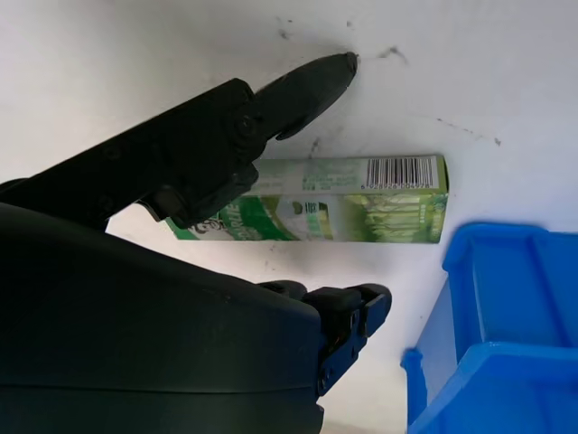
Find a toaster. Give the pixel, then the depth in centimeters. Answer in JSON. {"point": null, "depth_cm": null}
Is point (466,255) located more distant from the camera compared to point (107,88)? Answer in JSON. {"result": true}
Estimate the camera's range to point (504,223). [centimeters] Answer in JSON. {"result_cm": 20.1}
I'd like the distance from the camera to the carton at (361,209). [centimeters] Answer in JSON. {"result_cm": 16.6}
